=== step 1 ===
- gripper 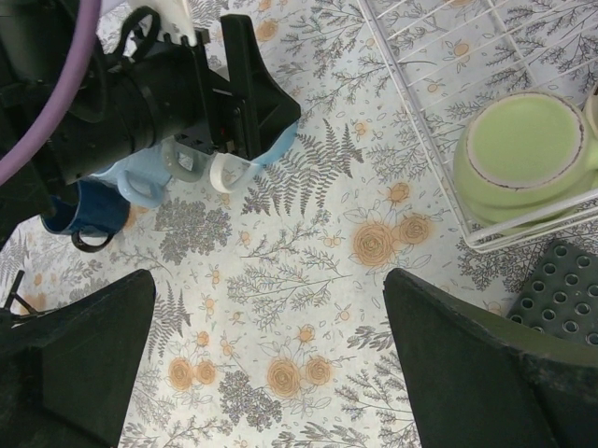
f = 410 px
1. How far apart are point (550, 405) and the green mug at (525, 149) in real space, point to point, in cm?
19.2cm.
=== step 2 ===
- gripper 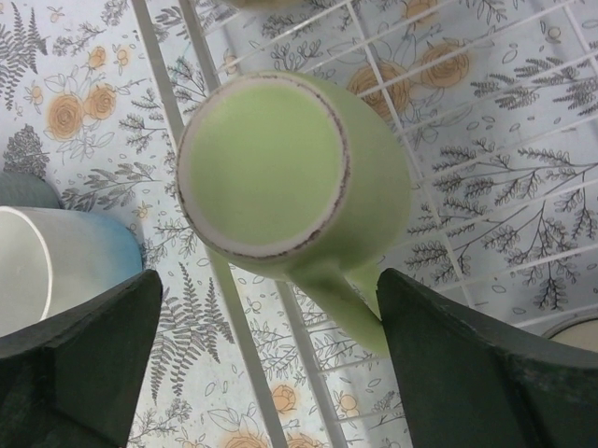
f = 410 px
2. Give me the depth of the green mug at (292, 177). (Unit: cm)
11.3cm.
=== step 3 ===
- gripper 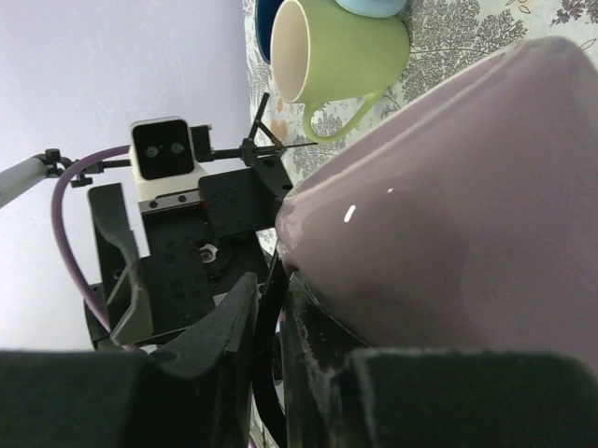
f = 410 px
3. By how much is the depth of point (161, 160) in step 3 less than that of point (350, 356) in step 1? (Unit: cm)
11.4cm.
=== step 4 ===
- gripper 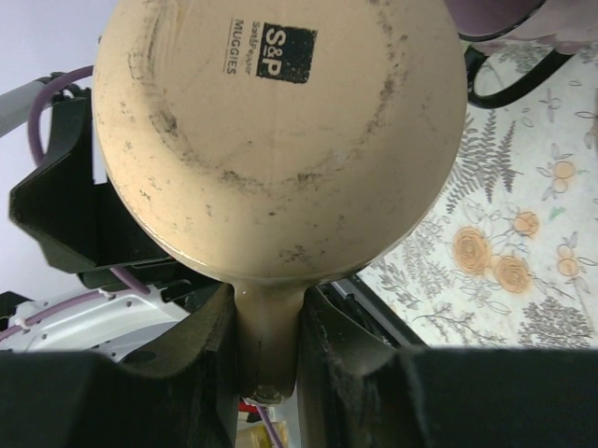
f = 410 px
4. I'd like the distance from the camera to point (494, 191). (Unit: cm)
31.0cm.
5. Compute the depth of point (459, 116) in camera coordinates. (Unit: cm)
9.0cm.
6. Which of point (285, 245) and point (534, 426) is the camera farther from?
Point (285, 245).
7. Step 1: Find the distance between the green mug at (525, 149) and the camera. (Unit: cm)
22.4cm.
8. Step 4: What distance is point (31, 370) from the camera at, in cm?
3.4cm.
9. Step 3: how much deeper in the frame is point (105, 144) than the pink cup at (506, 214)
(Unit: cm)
61.5cm.
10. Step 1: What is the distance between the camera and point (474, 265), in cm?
36.4cm.
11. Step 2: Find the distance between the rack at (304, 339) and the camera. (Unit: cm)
26.0cm.
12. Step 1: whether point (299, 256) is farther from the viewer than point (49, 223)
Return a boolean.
False
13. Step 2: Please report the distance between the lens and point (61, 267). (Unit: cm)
22.8cm.
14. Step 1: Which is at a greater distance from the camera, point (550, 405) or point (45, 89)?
Point (45, 89).
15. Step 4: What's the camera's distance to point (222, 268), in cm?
8.9cm.
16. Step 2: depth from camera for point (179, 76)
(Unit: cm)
30.0cm.
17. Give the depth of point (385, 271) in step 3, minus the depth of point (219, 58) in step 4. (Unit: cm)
2.1cm.
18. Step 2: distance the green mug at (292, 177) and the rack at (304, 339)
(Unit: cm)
17.2cm.
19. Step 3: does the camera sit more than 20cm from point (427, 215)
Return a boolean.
False
